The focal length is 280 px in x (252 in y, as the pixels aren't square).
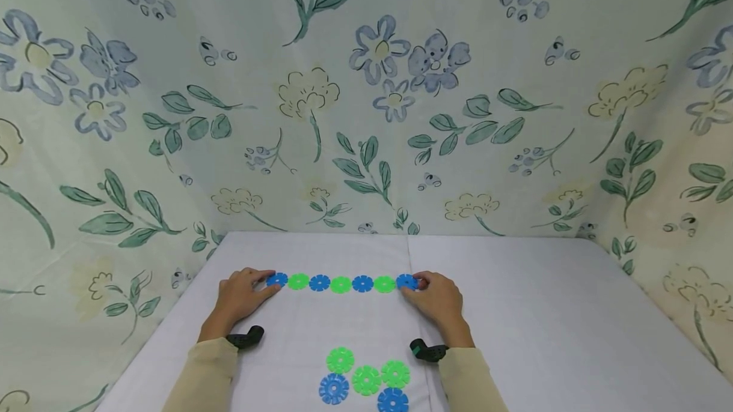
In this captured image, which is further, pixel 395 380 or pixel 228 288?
pixel 228 288

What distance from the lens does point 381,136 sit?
0.60 meters

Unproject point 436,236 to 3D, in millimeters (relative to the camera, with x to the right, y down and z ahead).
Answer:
(189, 91, 768)

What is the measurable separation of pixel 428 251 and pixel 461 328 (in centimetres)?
25.3

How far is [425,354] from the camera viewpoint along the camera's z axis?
1.571ft

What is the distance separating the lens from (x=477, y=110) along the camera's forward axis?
556 mm

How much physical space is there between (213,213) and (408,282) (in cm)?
52.6

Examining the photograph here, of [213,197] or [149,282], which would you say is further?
[213,197]

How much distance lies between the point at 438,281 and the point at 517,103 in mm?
412

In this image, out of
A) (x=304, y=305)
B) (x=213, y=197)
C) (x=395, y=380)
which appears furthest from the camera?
(x=213, y=197)

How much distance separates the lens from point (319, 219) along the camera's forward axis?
0.75 metres

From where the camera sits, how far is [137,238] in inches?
19.98

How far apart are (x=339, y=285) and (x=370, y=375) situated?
0.21 meters

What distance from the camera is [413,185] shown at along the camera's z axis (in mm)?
677

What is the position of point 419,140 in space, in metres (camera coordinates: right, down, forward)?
(0.113, -0.155, 0.600)

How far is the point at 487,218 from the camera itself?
73.3 cm

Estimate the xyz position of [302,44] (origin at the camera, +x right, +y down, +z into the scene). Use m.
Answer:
(-0.110, -0.308, 0.483)

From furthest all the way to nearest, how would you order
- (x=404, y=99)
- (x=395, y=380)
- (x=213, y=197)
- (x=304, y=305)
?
(x=213, y=197), (x=304, y=305), (x=404, y=99), (x=395, y=380)

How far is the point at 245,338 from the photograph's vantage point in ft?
1.64

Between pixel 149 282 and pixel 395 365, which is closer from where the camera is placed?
pixel 395 365

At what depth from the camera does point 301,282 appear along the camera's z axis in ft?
2.10

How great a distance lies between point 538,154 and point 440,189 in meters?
0.22

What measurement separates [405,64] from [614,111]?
0.41 metres
